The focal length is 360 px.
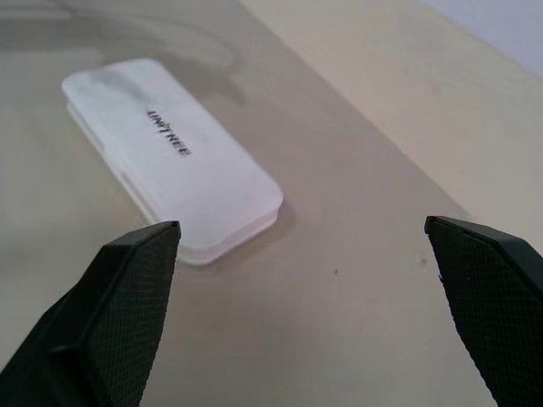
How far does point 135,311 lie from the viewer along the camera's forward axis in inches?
2.83

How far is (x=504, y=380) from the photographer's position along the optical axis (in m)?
0.068

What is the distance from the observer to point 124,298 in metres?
0.067

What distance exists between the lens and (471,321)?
0.262 feet

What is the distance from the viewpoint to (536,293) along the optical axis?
0.062 metres

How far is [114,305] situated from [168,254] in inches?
1.19

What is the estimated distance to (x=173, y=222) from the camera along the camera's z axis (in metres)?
0.100

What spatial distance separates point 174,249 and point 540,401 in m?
0.085

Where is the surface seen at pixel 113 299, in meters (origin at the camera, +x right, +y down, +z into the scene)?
(-0.028, 0.017, 0.063)

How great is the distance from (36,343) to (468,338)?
8.6 cm

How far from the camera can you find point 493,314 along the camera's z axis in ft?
0.236

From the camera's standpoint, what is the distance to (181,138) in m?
0.276

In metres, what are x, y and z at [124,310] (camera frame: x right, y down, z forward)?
(-0.027, 0.020, 0.067)

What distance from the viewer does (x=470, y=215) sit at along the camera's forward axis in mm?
314

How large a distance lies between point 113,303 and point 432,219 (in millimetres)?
82

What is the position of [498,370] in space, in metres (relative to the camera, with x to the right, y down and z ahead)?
(0.045, 0.033, 0.070)

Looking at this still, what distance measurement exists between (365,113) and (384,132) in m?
0.031
